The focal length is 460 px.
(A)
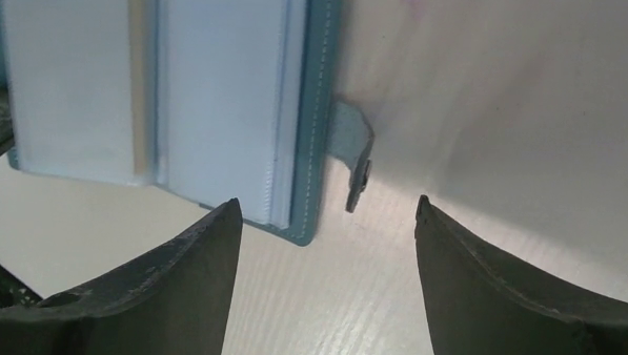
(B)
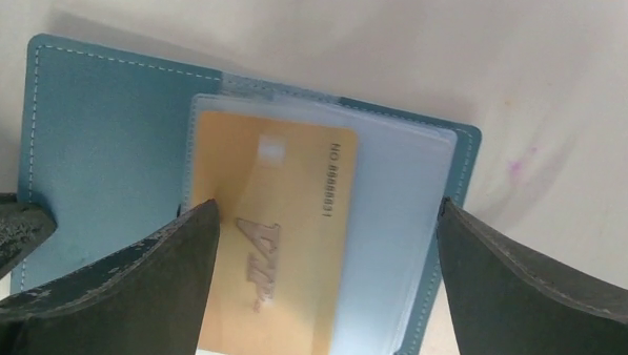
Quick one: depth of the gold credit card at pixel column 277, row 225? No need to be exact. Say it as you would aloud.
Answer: Sixteen centimetres
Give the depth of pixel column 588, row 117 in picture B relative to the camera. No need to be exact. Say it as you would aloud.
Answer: Eighteen centimetres
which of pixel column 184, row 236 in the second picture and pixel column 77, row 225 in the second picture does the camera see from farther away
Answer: Pixel column 77, row 225 in the second picture
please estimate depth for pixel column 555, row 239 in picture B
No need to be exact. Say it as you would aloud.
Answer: Nineteen centimetres
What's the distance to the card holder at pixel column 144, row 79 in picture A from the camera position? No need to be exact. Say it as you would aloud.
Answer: Nineteen centimetres
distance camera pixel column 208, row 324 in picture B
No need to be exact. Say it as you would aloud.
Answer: Sixteen centimetres
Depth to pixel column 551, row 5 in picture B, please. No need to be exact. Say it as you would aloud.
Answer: Seventeen centimetres
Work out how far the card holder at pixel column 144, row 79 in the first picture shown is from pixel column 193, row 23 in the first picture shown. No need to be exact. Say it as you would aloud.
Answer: Three centimetres
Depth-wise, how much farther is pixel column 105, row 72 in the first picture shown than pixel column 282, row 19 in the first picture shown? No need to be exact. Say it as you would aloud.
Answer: Three centimetres
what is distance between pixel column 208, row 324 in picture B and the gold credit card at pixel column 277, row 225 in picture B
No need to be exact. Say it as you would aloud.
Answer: Four centimetres
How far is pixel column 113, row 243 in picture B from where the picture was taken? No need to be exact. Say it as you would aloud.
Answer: Sixteen centimetres
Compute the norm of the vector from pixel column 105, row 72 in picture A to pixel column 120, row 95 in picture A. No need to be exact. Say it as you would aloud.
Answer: One centimetre
